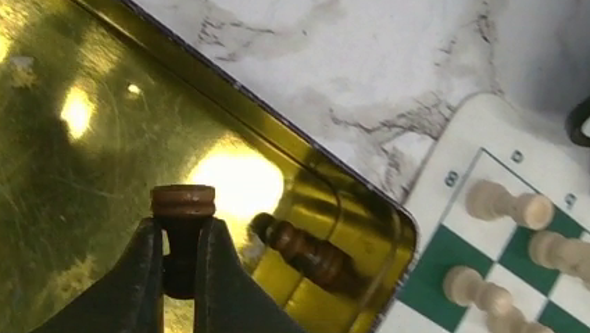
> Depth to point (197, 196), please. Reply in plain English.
Relative to the camera, point (197, 196) sits at a depth of 140 mm.
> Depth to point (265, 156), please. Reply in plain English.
Relative to the camera, point (265, 156) sits at a depth of 224 mm.
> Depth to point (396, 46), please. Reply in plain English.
Relative to the camera, point (396, 46) sits at a depth of 246 mm.
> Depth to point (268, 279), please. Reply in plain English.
Relative to the camera, point (268, 279) sits at a depth of 226 mm.
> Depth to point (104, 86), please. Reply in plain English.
Relative to the camera, point (104, 86) sits at a depth of 197 mm.
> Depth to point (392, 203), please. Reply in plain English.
Relative to the camera, point (392, 203) sits at a depth of 186 mm.
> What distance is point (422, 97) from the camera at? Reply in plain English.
Point (422, 97) is at a depth of 254 mm.
